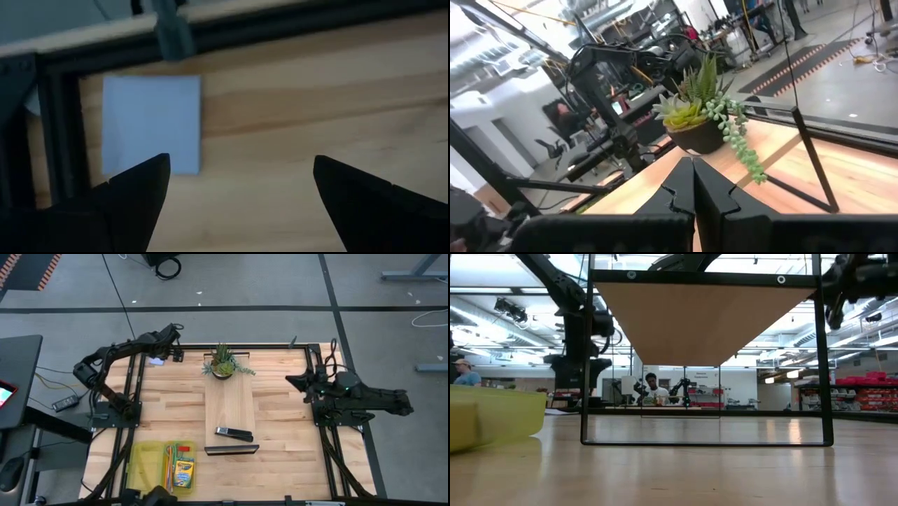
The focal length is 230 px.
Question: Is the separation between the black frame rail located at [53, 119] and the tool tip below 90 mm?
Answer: No

